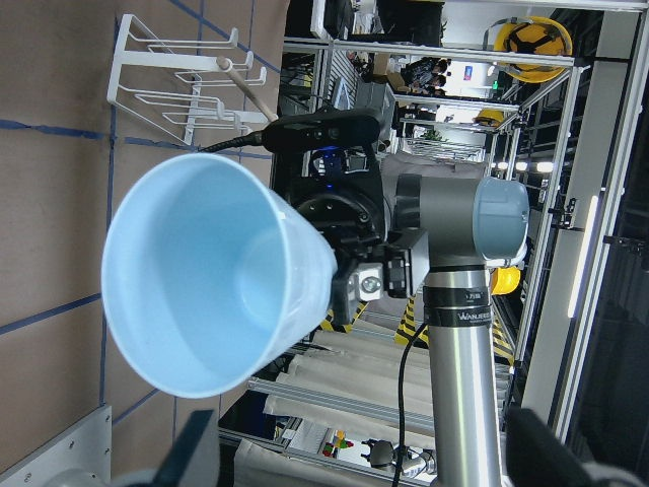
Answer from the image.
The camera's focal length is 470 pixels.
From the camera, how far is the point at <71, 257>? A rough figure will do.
0.65 meters.

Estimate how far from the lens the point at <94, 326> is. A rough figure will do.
0.72 meters.

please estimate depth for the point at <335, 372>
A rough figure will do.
2.47 meters.

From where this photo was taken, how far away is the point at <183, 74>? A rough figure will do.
0.85 meters.

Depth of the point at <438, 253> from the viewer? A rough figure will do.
0.43 meters.

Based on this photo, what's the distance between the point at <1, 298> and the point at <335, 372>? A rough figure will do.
2.06 meters.

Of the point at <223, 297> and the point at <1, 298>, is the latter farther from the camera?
Yes.

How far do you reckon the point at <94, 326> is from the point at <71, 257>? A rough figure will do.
0.13 meters.

